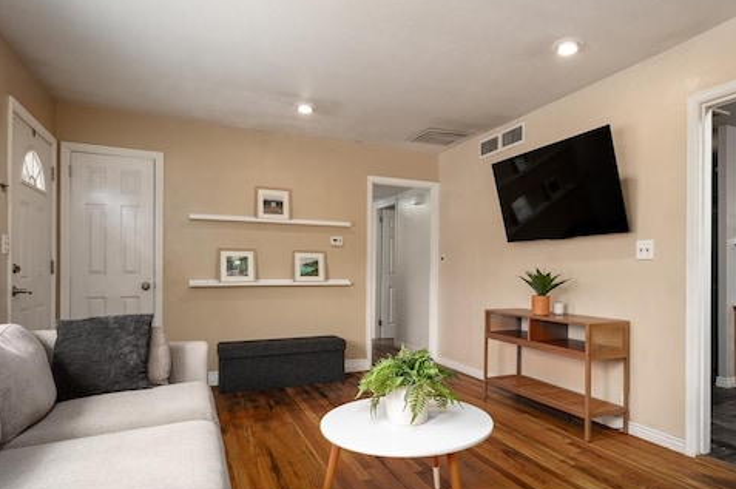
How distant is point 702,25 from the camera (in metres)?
2.37

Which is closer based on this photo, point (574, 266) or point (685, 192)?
point (685, 192)

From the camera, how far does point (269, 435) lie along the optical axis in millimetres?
2928

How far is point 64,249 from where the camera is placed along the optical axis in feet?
13.0

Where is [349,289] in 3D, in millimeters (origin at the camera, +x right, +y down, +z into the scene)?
(-172, 471, 4848)

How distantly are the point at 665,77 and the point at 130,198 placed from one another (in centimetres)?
413

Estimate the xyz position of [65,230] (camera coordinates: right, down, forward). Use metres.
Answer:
(-2.38, -0.10, 4.01)

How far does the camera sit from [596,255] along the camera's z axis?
3103 mm

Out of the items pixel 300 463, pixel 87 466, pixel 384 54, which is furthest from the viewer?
pixel 384 54

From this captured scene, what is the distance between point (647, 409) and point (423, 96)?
266 cm

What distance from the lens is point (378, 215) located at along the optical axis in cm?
721

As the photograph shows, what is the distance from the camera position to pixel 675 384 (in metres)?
2.51

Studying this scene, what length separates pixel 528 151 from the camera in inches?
143

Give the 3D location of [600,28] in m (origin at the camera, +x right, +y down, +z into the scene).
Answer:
(1.26, -1.16, 2.47)

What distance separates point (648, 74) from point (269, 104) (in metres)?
2.73

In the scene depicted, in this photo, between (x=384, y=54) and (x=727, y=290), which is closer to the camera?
(x=384, y=54)

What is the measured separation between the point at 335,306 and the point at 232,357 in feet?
3.79

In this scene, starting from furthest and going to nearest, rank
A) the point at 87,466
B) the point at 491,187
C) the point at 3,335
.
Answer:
the point at 491,187
the point at 3,335
the point at 87,466

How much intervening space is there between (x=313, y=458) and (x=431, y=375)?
1157 millimetres

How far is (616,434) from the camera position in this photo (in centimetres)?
276

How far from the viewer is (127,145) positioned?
4244mm

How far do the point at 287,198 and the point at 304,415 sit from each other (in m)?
2.16

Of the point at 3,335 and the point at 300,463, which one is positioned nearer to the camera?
the point at 3,335
